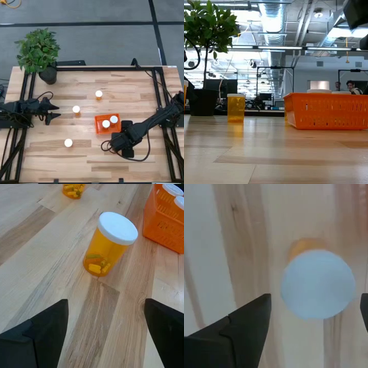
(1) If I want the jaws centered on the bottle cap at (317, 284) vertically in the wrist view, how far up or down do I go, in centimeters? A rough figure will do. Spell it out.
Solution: up: one centimetre
